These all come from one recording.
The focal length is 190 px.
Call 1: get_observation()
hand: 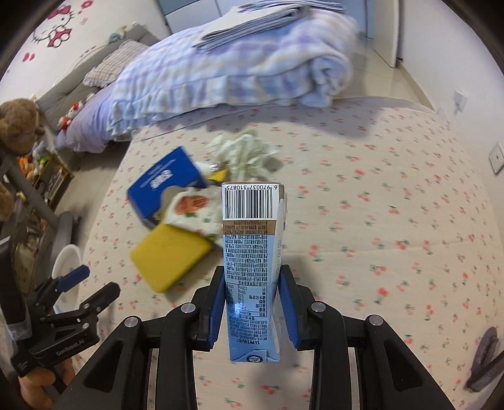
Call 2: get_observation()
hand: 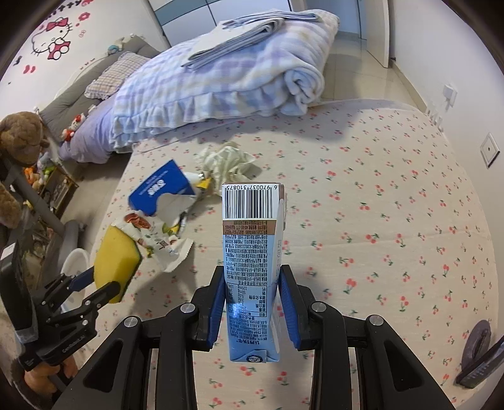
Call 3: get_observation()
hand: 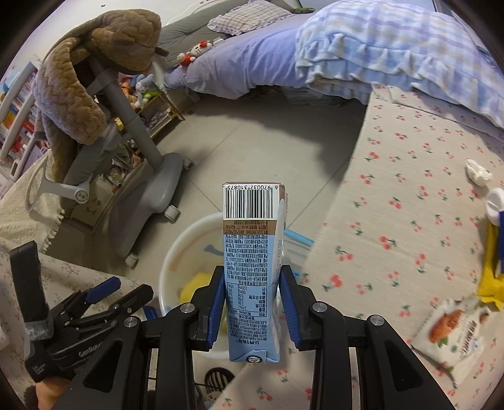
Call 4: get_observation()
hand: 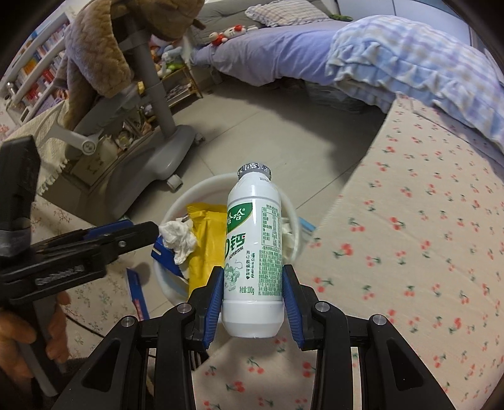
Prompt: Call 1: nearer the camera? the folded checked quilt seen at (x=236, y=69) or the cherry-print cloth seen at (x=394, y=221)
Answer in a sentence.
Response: Looking at the folded checked quilt seen at (x=236, y=69) and the cherry-print cloth seen at (x=394, y=221), what sits nearer the lens is the cherry-print cloth.

